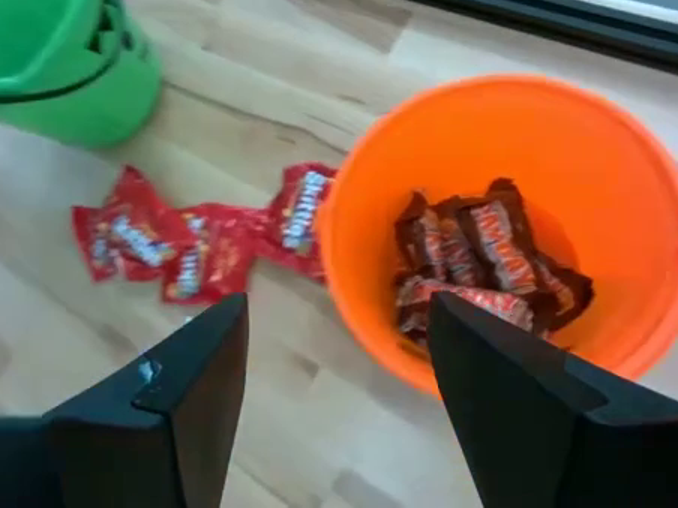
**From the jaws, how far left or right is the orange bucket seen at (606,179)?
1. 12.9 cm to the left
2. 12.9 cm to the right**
2

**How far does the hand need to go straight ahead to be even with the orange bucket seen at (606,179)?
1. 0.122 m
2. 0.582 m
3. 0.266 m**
1

